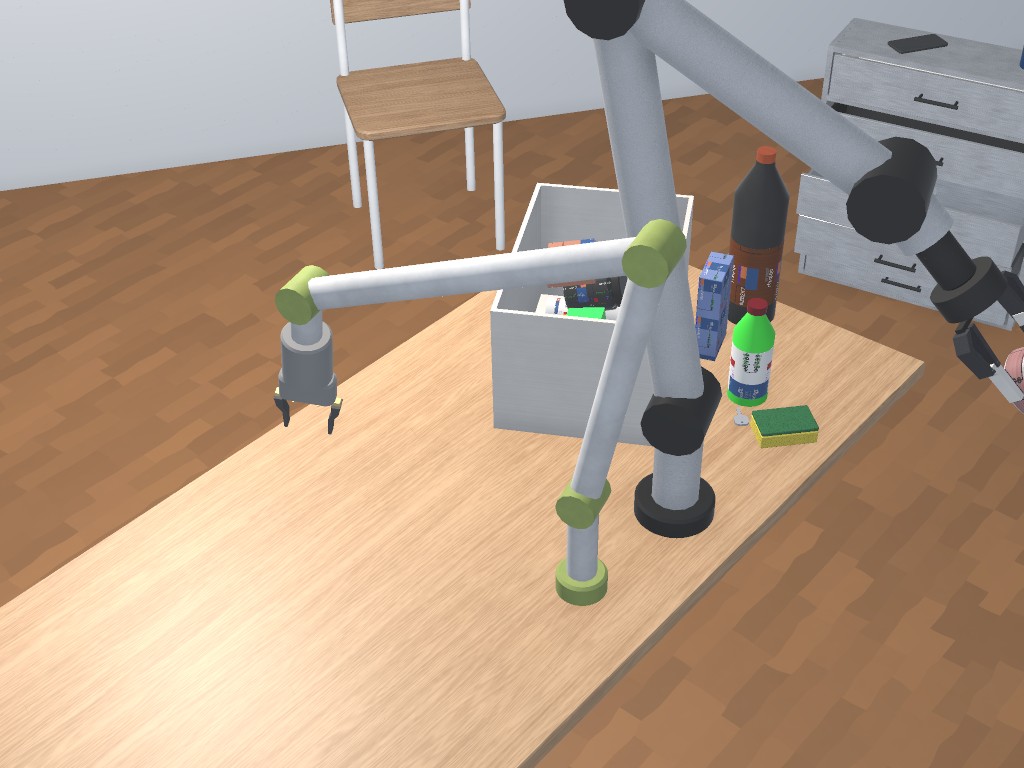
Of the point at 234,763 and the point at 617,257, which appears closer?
the point at 617,257

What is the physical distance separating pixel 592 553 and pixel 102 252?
287.2 cm

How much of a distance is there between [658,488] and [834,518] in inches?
57.20

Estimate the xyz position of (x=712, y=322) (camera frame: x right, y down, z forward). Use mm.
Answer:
(322, -99, 2181)

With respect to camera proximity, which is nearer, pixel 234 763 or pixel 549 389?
pixel 234 763

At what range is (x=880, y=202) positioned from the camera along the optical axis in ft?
4.933

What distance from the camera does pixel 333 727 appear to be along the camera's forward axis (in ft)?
5.419

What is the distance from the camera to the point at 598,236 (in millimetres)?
2289

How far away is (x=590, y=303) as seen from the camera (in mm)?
2193

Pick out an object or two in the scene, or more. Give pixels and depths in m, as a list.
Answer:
- sponge (784, 426): 2.044 m

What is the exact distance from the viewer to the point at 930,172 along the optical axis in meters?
1.526

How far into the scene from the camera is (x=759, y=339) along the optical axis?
2055mm

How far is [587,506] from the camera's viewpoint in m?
1.690

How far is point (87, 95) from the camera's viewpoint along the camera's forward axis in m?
4.406

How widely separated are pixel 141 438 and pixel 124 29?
153.3 cm

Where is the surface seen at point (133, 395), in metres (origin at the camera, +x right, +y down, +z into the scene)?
(-1.013, 0.031, 3.634)

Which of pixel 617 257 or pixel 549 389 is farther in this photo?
pixel 549 389

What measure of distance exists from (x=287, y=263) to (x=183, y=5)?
3.037 feet
